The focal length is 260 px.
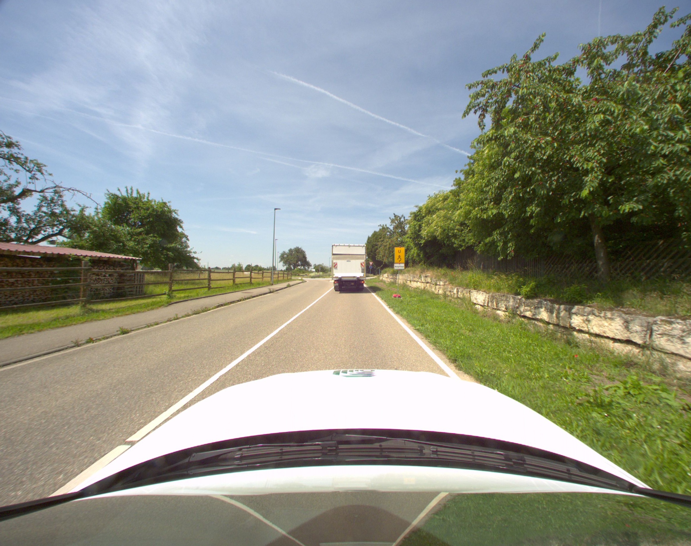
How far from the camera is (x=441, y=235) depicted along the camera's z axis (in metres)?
15.5

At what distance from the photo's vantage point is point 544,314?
6558 mm

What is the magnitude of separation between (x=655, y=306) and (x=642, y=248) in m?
3.09

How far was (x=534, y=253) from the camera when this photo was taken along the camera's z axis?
9072 millimetres

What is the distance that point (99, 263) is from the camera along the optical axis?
13.2 meters

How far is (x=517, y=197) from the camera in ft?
21.2

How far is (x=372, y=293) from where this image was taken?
64.2ft

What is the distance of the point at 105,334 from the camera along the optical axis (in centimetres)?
630

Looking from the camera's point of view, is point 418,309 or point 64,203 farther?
point 64,203

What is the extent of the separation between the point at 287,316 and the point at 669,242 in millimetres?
10430

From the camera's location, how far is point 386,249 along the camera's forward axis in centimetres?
2765

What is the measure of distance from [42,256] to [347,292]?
52.1 feet

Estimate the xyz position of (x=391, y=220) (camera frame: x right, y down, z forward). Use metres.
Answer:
(4.53, -5.61, 28.73)

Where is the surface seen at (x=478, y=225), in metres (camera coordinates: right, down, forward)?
(5.12, -1.83, 10.32)

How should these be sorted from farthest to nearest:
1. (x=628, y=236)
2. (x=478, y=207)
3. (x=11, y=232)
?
1. (x=11, y=232)
2. (x=478, y=207)
3. (x=628, y=236)

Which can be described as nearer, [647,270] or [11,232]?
[647,270]

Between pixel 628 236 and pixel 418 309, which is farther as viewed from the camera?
pixel 418 309

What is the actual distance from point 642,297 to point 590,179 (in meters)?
2.49

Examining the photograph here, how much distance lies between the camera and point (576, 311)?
5599mm

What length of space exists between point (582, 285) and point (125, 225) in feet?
103

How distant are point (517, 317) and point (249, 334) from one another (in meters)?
7.13

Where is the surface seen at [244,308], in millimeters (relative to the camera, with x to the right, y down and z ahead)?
(-4659, 1592, 11359)

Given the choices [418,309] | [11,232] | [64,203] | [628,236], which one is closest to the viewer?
[628,236]
